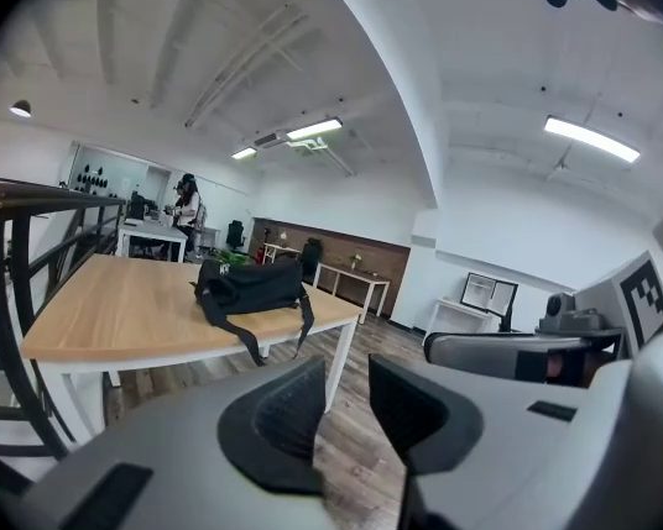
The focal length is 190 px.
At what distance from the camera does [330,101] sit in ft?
8.302

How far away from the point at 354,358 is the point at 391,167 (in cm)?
350.4

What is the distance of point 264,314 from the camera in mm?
623

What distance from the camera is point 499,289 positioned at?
1899 millimetres

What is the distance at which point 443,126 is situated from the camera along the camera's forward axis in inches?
74.11

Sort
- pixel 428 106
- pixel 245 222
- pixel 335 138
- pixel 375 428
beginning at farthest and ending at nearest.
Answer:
pixel 245 222, pixel 335 138, pixel 428 106, pixel 375 428

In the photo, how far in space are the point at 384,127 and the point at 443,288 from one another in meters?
2.896

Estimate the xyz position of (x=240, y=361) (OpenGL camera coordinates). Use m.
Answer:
(-0.730, -0.763, -1.323)

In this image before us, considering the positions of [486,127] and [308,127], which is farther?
[308,127]

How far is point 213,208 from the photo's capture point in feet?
17.492

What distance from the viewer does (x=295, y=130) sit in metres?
2.849

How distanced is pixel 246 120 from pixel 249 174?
2401 mm

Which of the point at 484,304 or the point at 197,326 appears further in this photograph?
the point at 484,304

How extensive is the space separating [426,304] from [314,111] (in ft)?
13.017

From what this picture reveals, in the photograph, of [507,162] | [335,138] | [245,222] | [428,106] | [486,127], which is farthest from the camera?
[245,222]

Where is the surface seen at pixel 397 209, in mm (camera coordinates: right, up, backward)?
(1240, 1060, -3319)

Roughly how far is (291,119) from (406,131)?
3109 millimetres

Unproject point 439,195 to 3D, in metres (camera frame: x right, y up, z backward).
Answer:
(1.628, 1.063, -2.477)

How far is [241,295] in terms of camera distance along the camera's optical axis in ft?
1.910

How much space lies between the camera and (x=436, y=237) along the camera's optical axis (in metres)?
2.650

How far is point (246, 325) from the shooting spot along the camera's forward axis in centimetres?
51.2

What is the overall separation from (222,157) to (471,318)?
753.5 cm

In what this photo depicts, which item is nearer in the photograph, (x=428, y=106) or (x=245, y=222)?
(x=428, y=106)
